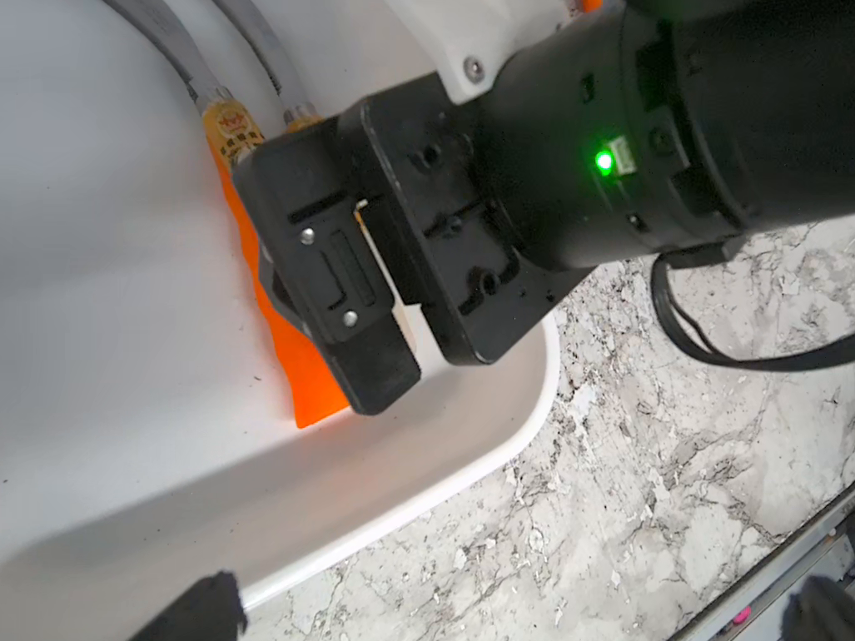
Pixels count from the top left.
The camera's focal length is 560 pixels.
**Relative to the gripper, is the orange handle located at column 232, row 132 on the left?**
Yes.

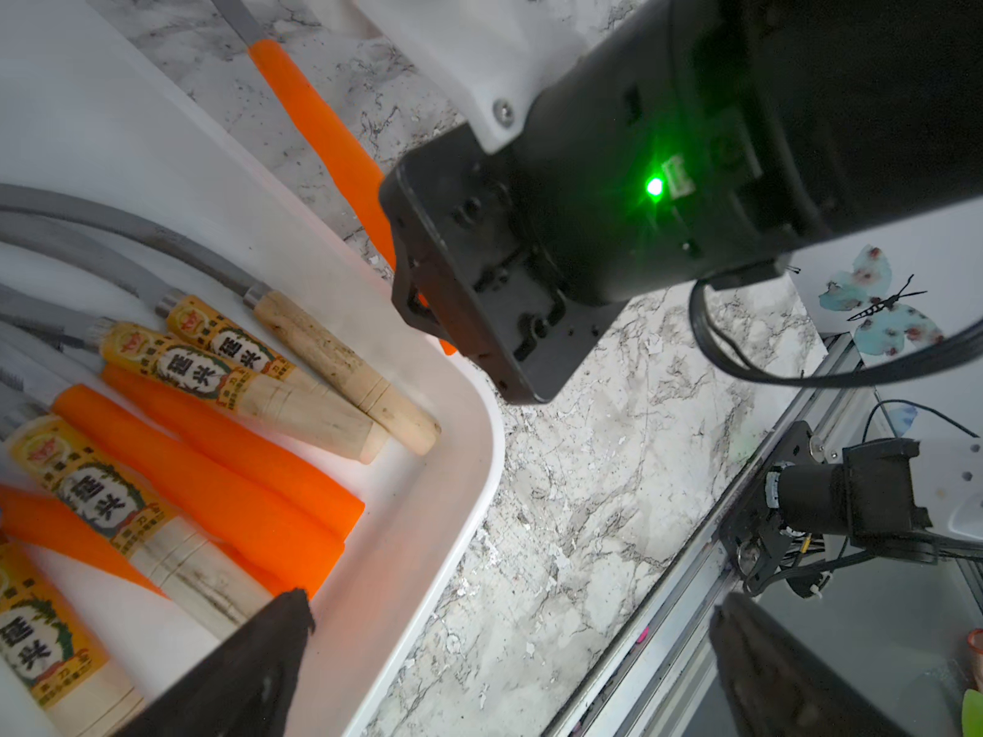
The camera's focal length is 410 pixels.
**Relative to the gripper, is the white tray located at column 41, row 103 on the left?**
Yes.

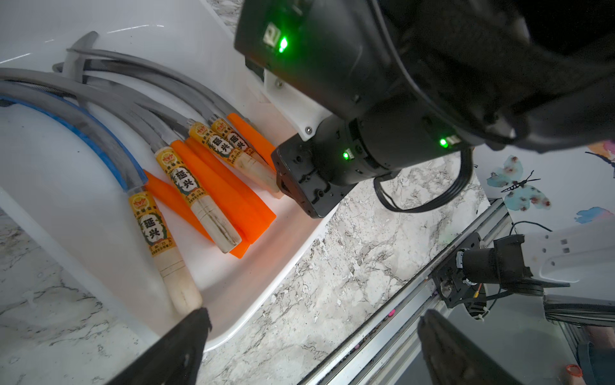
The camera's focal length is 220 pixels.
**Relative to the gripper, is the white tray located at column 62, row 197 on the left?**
Yes.

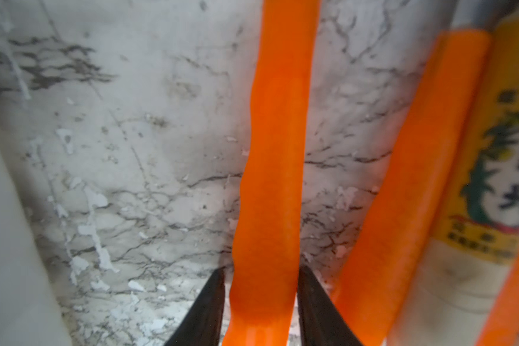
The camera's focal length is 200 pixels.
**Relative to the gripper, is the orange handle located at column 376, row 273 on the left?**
No.

